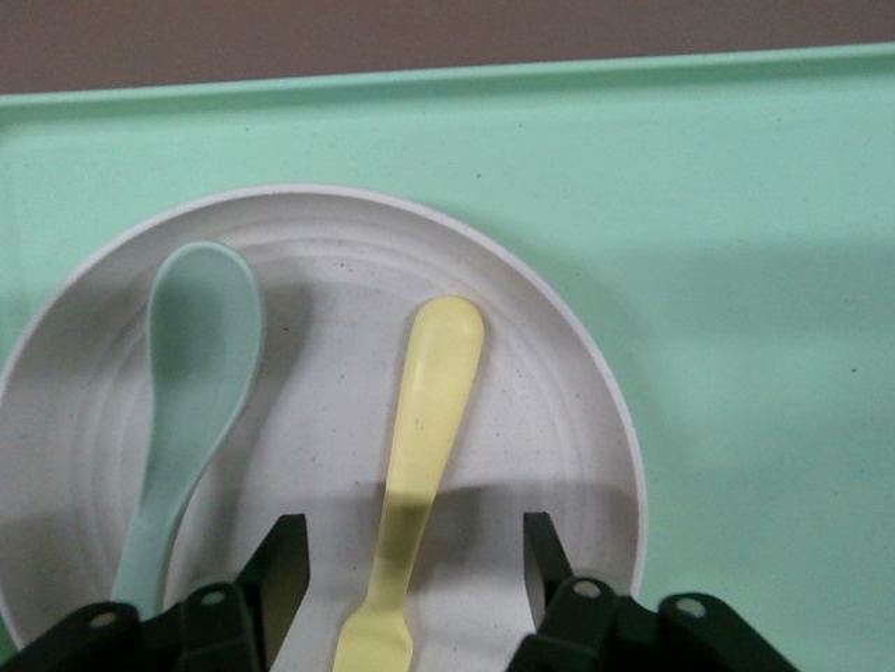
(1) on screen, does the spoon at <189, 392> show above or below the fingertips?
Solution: above
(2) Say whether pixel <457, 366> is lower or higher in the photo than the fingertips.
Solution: higher
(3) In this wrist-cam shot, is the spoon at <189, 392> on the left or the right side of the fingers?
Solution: left
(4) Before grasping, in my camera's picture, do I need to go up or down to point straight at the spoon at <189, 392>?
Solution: up
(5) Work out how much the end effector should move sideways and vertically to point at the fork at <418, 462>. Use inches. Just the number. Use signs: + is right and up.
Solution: [+0.0, +0.8]
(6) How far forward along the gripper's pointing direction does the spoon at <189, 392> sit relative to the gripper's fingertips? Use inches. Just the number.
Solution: 0.3
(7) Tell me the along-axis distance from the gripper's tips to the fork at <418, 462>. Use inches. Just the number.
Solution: 0.4
